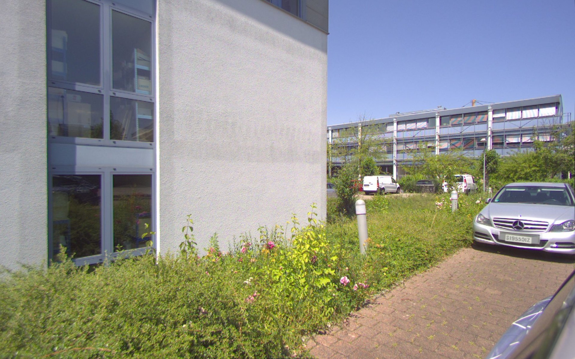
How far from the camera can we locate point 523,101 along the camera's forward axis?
34167 mm

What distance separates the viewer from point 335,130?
4418 centimetres

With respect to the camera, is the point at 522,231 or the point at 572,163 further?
the point at 572,163

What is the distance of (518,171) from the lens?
26.6 m

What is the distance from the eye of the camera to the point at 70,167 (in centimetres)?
550

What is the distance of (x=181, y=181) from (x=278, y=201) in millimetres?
3019

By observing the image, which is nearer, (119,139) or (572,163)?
(119,139)

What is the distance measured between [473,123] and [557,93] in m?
8.21

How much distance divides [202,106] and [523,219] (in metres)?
7.12

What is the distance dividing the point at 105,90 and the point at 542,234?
28.9 ft

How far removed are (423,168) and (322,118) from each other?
29969mm

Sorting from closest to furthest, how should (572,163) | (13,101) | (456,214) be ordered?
(13,101), (456,214), (572,163)

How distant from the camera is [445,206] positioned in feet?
28.9

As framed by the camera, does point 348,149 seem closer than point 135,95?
No

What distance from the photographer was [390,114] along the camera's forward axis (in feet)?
175

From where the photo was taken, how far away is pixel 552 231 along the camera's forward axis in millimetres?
5477

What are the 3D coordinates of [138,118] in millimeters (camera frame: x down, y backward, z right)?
(-1277, -6873, -3360)

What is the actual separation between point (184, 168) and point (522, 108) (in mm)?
41419

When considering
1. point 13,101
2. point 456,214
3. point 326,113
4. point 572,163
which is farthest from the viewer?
point 572,163

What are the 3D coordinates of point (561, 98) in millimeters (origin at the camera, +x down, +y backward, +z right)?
(-7988, -31968, 29935)

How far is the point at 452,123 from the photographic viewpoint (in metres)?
39.5

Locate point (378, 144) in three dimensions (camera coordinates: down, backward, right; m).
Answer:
(-3.89, -38.54, 12.23)

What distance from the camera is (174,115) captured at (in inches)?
262
